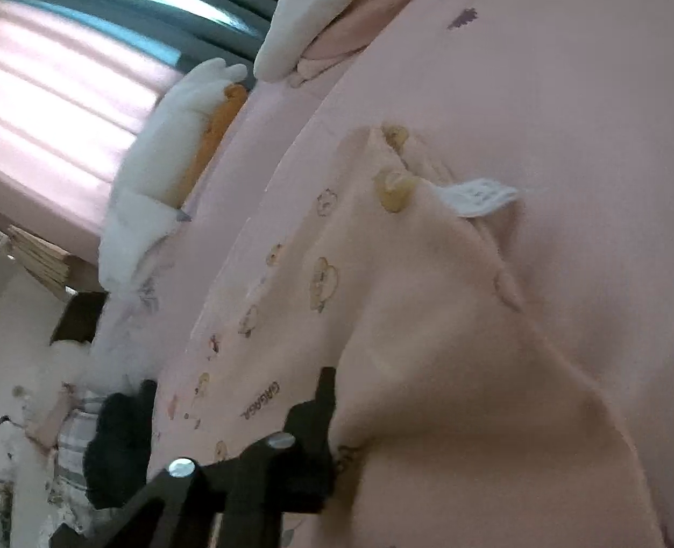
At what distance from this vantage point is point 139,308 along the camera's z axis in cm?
63.7

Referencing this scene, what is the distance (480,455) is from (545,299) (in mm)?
40

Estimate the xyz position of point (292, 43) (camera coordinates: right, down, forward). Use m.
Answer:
(-0.047, -0.222, 0.261)

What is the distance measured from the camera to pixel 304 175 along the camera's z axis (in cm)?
26.1

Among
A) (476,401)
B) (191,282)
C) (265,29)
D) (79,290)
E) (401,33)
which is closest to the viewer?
(476,401)

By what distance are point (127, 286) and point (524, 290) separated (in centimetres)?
68.9

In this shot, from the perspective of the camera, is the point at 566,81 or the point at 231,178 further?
the point at 231,178

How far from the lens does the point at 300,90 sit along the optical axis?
0.306m

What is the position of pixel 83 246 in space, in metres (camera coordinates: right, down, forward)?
(-1.175, -0.150, 1.198)

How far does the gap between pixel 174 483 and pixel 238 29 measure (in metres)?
1.117

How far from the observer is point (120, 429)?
0.499 metres

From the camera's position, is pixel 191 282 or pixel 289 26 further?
pixel 191 282

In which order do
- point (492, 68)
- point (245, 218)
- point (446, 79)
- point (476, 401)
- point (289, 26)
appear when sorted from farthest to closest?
point (245, 218), point (289, 26), point (446, 79), point (492, 68), point (476, 401)

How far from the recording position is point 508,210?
3.49 inches

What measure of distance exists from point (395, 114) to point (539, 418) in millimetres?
171

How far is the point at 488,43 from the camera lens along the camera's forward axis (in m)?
0.133

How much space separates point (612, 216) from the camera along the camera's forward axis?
0.059 meters

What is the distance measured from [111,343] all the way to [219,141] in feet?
2.164

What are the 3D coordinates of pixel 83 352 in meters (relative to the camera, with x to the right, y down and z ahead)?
(-0.915, 0.254, 0.907)

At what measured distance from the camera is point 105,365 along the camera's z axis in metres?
0.746

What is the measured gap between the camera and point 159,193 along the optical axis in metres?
0.521

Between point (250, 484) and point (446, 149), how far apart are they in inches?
5.29

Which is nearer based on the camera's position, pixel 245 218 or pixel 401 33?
pixel 401 33
